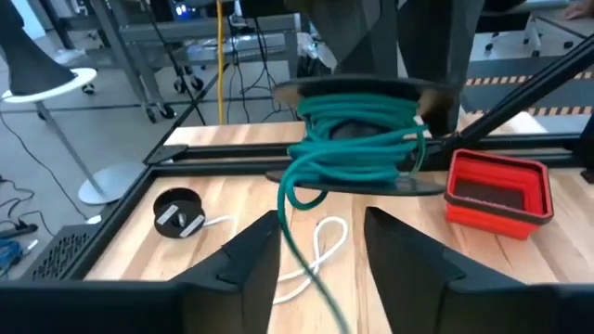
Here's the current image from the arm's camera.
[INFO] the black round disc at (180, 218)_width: 66mm.
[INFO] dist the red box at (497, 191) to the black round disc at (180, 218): 448mm.
